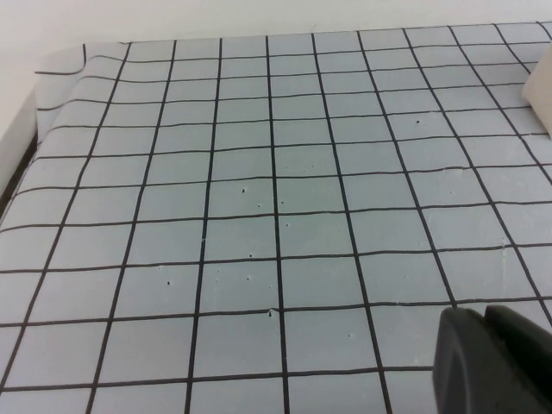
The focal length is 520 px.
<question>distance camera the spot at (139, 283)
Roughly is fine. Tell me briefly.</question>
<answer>322 millimeters or so.</answer>
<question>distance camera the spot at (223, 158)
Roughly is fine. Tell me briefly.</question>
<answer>415 millimeters or so.</answer>
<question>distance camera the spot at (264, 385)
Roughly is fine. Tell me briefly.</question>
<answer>268 millimeters or so.</answer>
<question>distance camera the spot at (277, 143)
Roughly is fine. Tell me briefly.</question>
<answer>427 millimeters or so.</answer>
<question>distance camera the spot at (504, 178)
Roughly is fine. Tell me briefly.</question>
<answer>381 millimeters or so.</answer>
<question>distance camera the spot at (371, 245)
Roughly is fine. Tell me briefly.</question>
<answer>338 millimeters or so.</answer>
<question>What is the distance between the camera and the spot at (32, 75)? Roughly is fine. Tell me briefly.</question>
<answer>Approximately 546 millimeters.</answer>
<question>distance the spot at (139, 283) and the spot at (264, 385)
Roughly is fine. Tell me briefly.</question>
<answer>About 105 millimeters.</answer>
